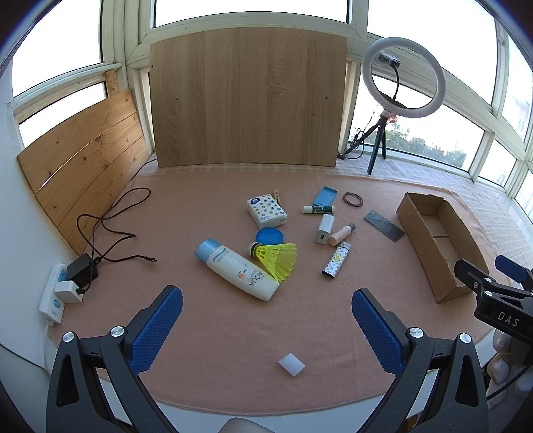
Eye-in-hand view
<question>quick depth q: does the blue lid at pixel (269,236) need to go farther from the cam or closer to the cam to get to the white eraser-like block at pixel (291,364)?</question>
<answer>Closer.</answer>
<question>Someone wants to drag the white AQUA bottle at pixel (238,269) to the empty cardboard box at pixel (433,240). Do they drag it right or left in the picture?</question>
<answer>Right.</answer>
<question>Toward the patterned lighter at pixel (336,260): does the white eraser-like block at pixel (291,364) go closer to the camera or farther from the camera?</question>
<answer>Farther.</answer>
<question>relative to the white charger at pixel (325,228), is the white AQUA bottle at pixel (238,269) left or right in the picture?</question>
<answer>Left.</answer>
